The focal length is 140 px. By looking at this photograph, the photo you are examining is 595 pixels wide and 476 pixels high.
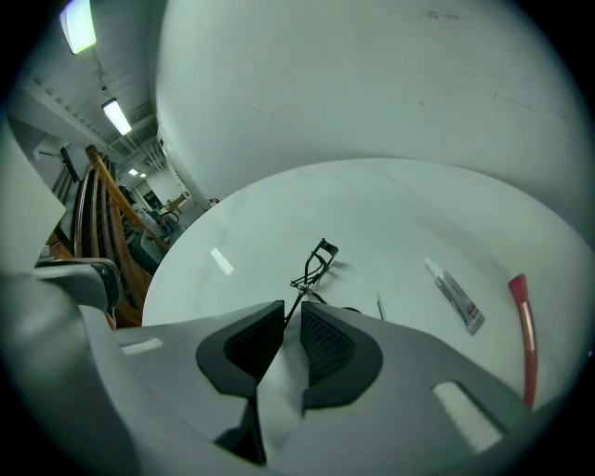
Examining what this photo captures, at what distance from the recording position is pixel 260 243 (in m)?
0.24

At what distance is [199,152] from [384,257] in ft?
4.94

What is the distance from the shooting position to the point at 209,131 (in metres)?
0.68

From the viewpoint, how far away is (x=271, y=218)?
0.29m

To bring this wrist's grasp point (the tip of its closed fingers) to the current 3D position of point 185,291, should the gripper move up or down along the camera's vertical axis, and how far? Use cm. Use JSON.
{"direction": "down", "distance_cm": 4.8}

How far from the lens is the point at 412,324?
0.10m

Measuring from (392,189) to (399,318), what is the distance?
23.8 cm

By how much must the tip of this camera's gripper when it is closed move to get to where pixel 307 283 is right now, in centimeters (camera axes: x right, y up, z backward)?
(1.9, -0.2, -5.5)

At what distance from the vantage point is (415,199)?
201 mm

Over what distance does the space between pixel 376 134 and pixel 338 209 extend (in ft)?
0.69

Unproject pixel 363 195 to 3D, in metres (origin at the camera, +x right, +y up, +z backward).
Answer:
(0.130, 0.080, -0.252)

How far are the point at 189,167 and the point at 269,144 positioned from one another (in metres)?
1.87

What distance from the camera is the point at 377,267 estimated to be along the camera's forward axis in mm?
148

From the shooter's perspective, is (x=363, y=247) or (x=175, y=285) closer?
(x=363, y=247)

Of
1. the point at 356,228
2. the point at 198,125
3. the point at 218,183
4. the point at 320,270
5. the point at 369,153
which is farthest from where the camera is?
the point at 218,183

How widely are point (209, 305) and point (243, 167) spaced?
2.483ft

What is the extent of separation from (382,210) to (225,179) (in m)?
1.15

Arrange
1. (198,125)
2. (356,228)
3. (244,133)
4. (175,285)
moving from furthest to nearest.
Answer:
(198,125)
(244,133)
(175,285)
(356,228)

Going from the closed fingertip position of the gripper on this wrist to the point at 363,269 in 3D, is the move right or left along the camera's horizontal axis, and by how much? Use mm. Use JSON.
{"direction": "right", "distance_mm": 84}

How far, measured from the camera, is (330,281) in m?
0.16

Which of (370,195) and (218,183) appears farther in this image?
(218,183)

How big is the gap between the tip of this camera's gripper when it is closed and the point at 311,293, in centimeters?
5.3

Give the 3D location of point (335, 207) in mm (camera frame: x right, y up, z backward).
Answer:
(71, 54, -253)

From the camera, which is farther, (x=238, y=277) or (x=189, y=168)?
(x=189, y=168)

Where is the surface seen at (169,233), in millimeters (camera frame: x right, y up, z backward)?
(-3101, 77, -2759)

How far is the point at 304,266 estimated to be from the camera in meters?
0.18

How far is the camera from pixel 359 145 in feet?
0.97
